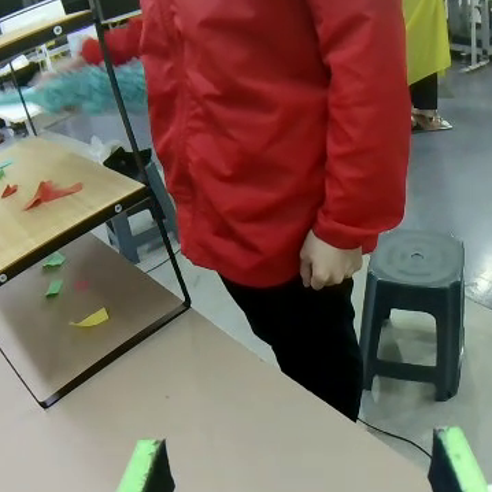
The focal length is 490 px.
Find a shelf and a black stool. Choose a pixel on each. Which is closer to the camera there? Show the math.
Shelf: at (7, 215), depth ~ 48.3 cm
Black stool: at (410, 272), depth ~ 128.0 cm
Depths: 48.3 < 128.0
Closer to the camera: shelf
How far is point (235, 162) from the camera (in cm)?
60.1
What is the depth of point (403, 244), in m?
1.380
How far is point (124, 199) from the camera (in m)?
0.458
